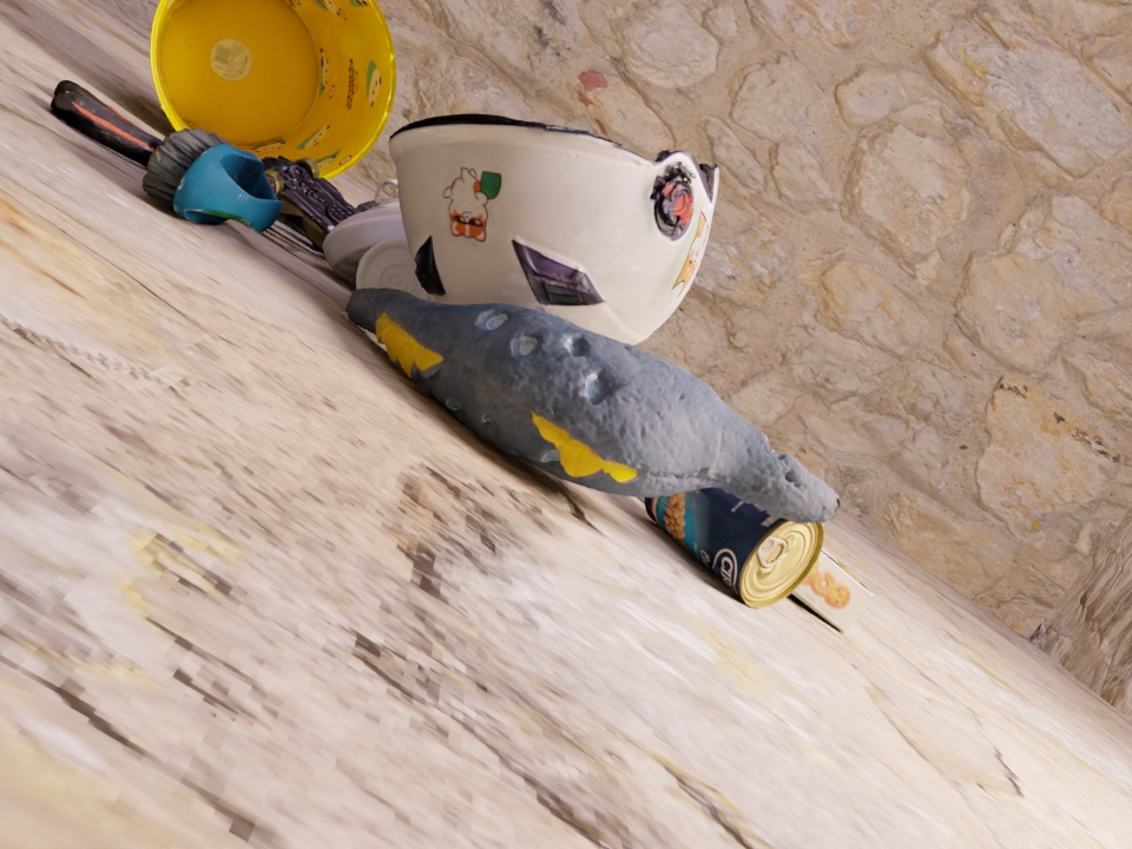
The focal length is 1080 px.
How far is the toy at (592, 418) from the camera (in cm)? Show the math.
Edges: (346, 312), (838, 508)
Real span ≈ 33.1 cm
Apparent span = √((838 − 346)² + (508 − 312)²) = 530 px
Distance = focal length × real span ÷ apparent span = 1080 × 33.1 ÷ 530 = 67.4 cm
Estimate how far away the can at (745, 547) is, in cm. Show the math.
Edges: (644, 504), (817, 562)
Real span ≈ 12.8 cm
Apparent span = √((817 − 644)² + (562 − 504)²) = 182 px
Distance = focal length × real span ÷ apparent span = 1080 × 12.8 ÷ 182 = 76.0 cm
